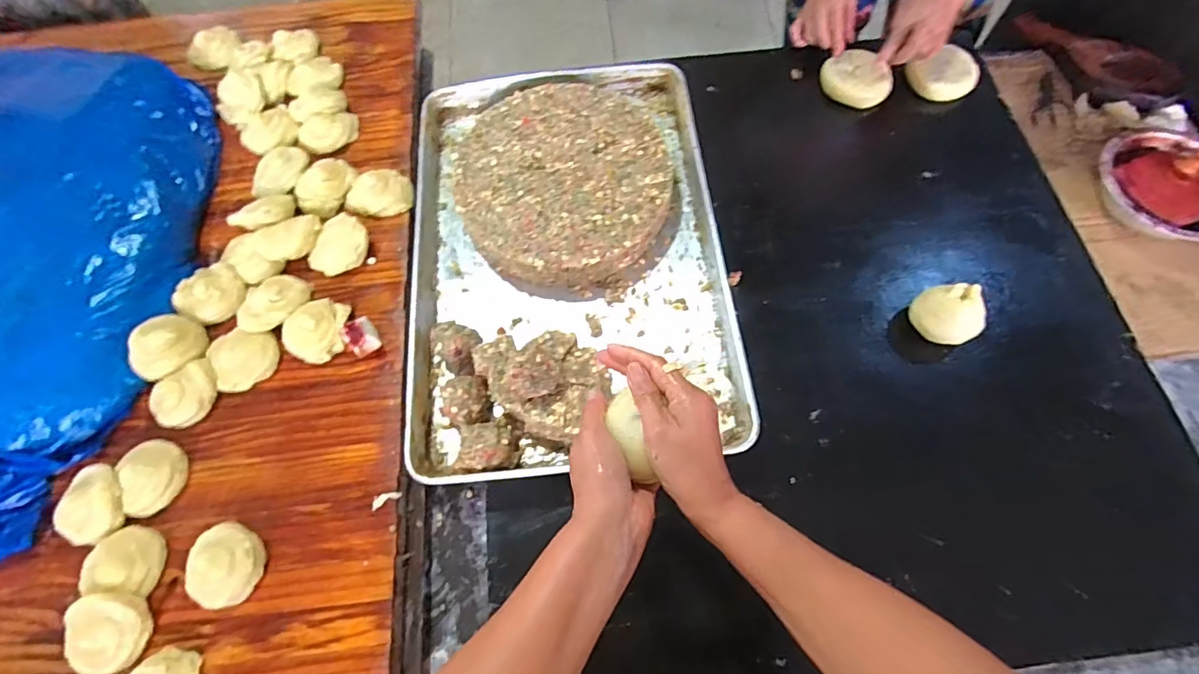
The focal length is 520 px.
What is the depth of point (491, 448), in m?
0.575
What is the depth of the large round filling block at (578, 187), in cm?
73.1
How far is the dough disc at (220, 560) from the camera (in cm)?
55.1
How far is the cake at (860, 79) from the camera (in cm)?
81.5
